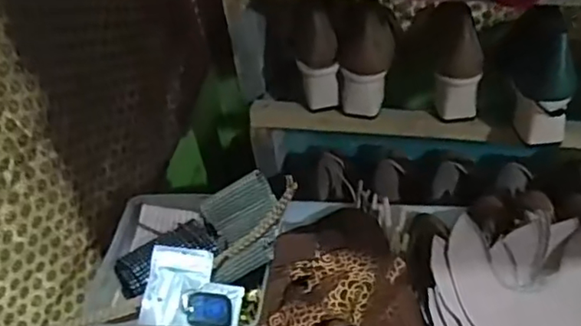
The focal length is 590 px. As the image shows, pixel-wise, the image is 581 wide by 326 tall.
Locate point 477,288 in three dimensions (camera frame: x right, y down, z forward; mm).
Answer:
(201, 134, 629)

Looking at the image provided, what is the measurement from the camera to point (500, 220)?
685mm

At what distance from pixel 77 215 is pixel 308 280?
332 millimetres

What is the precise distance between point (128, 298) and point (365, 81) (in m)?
0.383

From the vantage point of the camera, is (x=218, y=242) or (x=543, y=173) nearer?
(x=218, y=242)

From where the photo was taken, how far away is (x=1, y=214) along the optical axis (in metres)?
0.633

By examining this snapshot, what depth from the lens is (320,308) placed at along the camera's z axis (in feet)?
1.994

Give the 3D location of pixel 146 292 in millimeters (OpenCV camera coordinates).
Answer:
(-161, 145, 654)

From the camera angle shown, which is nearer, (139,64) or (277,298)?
(277,298)

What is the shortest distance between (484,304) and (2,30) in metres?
0.580

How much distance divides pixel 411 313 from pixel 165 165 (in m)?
0.528

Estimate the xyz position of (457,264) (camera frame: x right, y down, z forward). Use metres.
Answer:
(0.184, 0.112, 0.644)

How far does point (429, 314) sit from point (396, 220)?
137mm

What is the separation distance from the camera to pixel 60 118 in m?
0.719

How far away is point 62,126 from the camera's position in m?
0.722

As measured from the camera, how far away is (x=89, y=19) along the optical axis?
0.758 metres

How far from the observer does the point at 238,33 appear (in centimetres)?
77.8

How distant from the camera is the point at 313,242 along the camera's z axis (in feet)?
2.163

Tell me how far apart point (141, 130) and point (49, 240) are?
24.7 centimetres

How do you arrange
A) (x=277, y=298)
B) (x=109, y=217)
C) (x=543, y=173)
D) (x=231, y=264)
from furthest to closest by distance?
(x=543, y=173)
(x=109, y=217)
(x=231, y=264)
(x=277, y=298)

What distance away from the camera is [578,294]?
60.2cm

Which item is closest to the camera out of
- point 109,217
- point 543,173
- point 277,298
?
point 277,298
